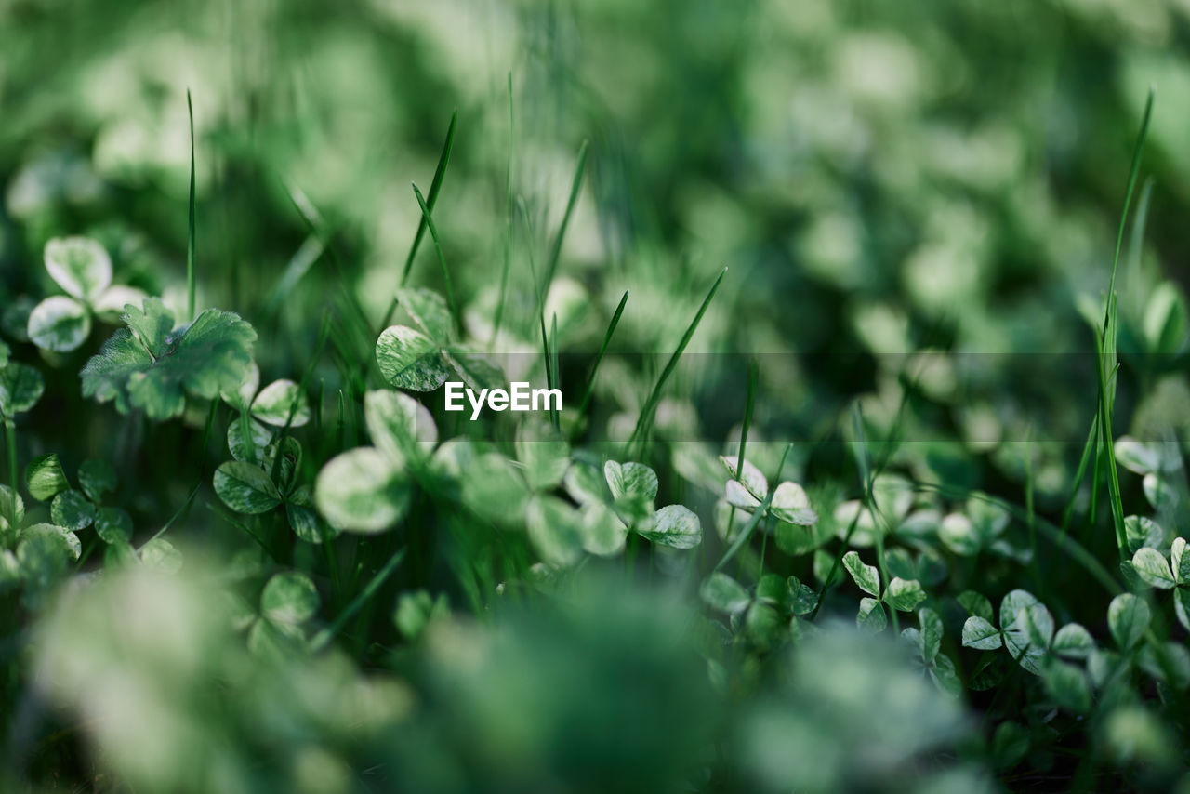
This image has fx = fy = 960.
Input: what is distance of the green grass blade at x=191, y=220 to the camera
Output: about 20.2 cm
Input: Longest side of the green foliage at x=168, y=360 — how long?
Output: about 3.3 cm
